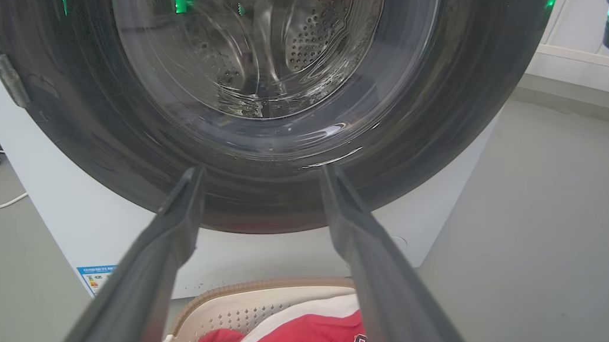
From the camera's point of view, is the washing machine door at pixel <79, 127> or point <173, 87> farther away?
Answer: That would be point <173, 87>.
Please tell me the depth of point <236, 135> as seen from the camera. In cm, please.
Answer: The depth is 35 centimetres.
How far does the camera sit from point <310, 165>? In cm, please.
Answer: 35 centimetres, roughly.
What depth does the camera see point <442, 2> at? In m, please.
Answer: 0.27 metres from the camera.
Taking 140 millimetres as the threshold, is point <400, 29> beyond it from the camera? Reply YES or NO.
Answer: YES
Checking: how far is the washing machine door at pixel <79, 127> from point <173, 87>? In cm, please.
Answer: Around 10 centimetres.
